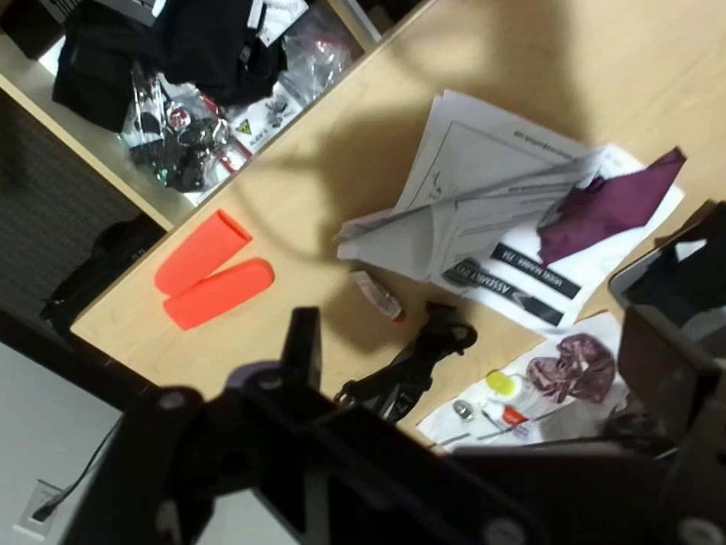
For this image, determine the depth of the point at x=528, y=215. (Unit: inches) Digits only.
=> 20.8
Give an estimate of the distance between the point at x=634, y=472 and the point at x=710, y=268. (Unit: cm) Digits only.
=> 56.6
